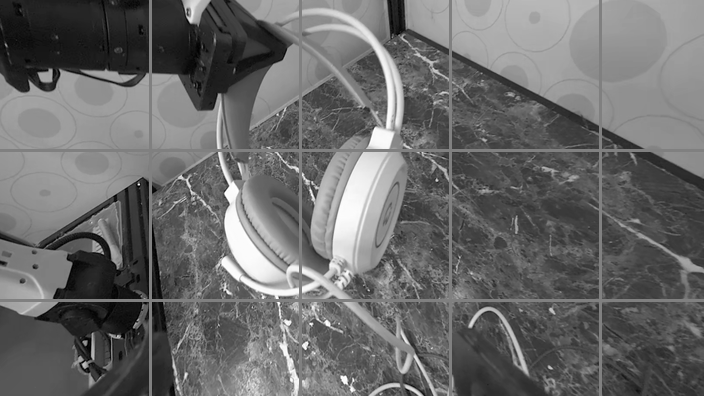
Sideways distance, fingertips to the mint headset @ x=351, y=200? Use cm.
2.9 centimetres right
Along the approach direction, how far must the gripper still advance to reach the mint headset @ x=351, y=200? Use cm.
10.7 centimetres
